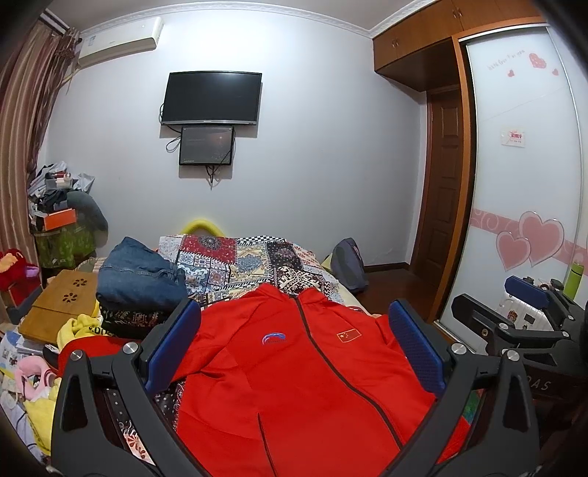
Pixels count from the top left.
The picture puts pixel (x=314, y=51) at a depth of 1.39 m.
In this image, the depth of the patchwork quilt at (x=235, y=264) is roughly 0.89 m.
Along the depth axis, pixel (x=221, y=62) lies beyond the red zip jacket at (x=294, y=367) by 0.87 m.
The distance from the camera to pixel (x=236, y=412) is 0.26 m.
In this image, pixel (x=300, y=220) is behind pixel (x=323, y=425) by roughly 1.55 m.
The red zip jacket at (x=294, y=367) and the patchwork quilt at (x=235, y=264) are 0.58 m apart.
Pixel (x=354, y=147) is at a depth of 1.73 m.
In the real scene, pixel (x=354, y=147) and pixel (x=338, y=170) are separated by 0.25 m, point to point.
